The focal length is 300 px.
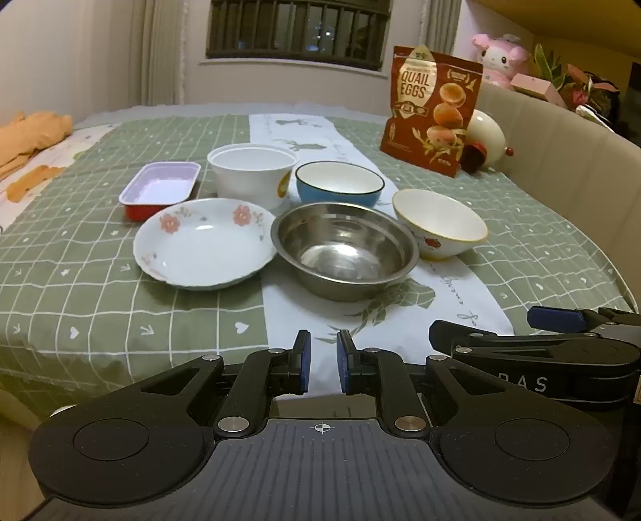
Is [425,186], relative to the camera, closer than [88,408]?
No

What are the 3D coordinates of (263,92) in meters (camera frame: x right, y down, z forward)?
(-0.438, -1.335, 2.017)

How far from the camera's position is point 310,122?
1.008 meters

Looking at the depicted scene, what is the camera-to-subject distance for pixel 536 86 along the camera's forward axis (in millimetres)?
713

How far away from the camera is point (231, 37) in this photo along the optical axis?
1759mm

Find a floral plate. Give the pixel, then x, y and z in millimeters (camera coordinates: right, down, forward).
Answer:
[202,241], at (-157, -32, 381)

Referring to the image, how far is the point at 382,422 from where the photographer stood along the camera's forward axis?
6.1 centimetres

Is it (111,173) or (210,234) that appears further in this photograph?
(111,173)

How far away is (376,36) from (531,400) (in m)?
2.632

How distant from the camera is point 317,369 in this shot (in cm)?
26.1

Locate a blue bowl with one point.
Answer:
(337, 183)

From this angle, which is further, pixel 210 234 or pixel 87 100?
pixel 87 100

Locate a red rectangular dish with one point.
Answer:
(159,192)

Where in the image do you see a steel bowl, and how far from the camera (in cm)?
[344,248], 39.9 cm

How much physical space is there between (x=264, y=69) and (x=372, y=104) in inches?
35.64

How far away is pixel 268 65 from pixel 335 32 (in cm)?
61.4

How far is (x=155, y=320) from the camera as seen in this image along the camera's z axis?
0.272 meters

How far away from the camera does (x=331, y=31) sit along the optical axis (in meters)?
1.852

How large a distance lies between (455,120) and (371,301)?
666mm

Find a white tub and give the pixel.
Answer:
(252, 170)

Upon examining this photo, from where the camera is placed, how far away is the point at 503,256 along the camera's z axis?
17.87 inches

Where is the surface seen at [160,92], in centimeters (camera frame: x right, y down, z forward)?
(-121.9, -132.1, 177.4)
